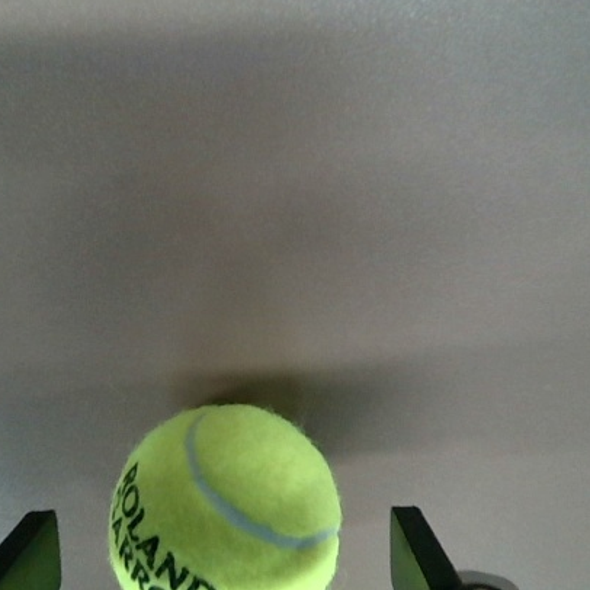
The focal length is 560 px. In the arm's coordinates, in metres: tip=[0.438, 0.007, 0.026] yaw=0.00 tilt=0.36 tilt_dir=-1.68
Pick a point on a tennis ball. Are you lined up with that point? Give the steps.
Tennis ball: at (224, 510)
Where the gripper would land: (225, 517)
Offset right in the image ≈ 0.002 m
Offset up in the image ≈ 0.021 m
Image right, in the arm's axes = (cos(yaw), sin(yaw)) = (cos(0.00), sin(0.00)) = (1.000, 0.000)
Image up, in the arm's axes = (-sin(yaw), cos(yaw)) = (0.000, 1.000)
Move = offset right · image right + offset up · image up = 0.002 · (1.000, 0.000) + 0.021 · (0.000, 1.000) = (0.002, 0.021) m
Goal = tip + move = (0.438, 0.007) + (0.002, 0.021) = (0.440, 0.028) m
Length of the move = √(0.002² + 0.021²) = 0.021 m
Lined up (within 0.02 m)? 0.021 ≥ 0.02, so no
